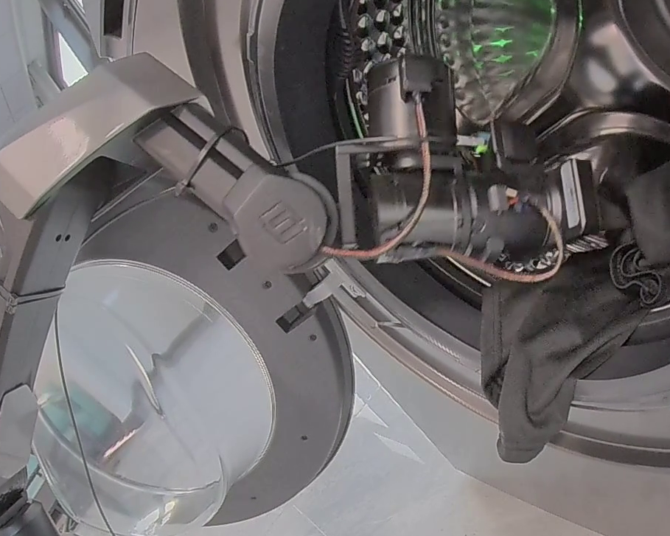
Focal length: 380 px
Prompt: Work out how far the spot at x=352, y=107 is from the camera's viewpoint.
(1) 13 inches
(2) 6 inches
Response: (1) 13 inches

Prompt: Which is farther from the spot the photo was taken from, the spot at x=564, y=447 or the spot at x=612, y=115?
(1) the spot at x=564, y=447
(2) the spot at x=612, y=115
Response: (2) the spot at x=612, y=115

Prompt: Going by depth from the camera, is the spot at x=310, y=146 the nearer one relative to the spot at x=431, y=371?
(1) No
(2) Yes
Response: (2) Yes

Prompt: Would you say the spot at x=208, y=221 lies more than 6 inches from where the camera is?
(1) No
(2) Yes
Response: (2) Yes

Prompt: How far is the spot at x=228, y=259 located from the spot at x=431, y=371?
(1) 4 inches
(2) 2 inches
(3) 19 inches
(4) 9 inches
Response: (4) 9 inches

